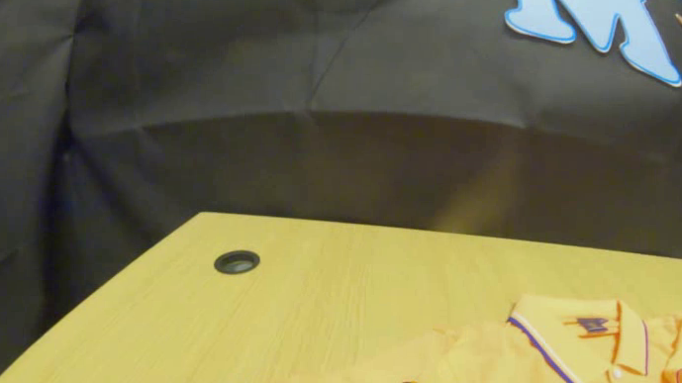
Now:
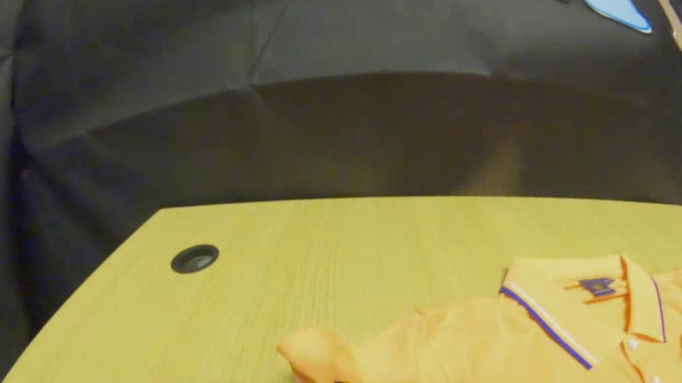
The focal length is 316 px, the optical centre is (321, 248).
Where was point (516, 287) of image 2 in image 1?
[521, 318]
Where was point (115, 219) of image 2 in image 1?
[155, 215]
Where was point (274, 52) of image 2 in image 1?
[332, 82]
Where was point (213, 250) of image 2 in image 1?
[253, 257]
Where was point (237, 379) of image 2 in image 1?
[273, 371]
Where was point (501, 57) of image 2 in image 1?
[535, 110]
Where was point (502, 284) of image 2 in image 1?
[510, 314]
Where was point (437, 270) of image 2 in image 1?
[454, 297]
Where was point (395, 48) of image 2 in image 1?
[442, 93]
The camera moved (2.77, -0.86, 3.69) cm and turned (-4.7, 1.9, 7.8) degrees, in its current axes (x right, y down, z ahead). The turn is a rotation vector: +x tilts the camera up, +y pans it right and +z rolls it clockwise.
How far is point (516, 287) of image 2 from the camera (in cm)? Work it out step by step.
In image 1: (521, 318)
Lens distortion: too large to triangulate
Depth by eye: about 23.8 cm
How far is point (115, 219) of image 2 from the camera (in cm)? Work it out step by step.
In image 1: (155, 215)
Lens distortion: too large to triangulate
Depth by eye: about 54.4 cm
